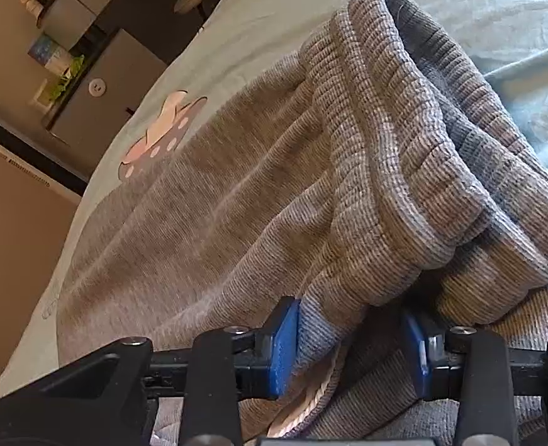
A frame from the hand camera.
From point [99, 174], how far is point [155, 75], in mm?
Answer:
976 millimetres
Give the pixel coordinates of a ribbed waistband.
Answer:
[424, 145]
